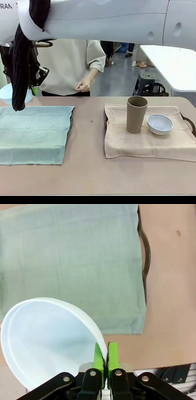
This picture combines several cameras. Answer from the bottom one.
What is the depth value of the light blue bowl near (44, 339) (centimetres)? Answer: Roughly 16 centimetres.
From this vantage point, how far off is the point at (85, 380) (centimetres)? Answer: It's roughly 10 centimetres from the lens.
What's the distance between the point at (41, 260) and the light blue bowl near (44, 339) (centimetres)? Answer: Around 30 centimetres, point to point.
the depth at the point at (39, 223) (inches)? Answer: Around 16 inches.
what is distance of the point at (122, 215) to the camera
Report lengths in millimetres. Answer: The point at (122, 215) sits about 375 millimetres away.
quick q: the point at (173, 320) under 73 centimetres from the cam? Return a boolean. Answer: true
